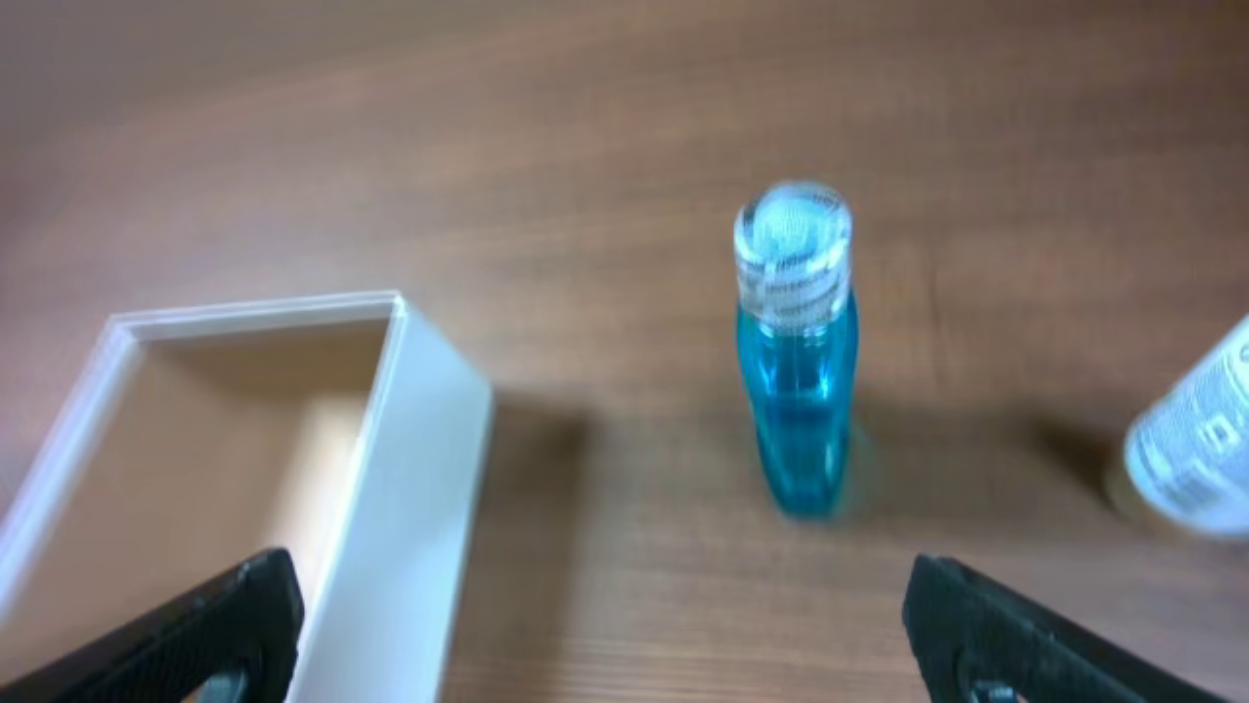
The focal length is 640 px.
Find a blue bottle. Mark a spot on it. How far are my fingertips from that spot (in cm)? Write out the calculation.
Where the fingertips would meet: pixel (617, 582), depth ≈ 9.5 cm
Blue bottle: pixel (791, 233), depth ≈ 16.9 cm
Ahead = object depth − fingertip depth = 16.9 − 9.5 = 7.4 cm
Right of the fingertips ≈ 4.6 cm
Down from the fingertips ≈ -6.6 cm
Total distance = √(ahead² + right² + down²) = √(7.4² + 4.6² + (-6.6)²) = 10.9 cm
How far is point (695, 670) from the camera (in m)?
0.281
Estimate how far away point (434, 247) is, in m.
0.456
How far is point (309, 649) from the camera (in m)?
0.225
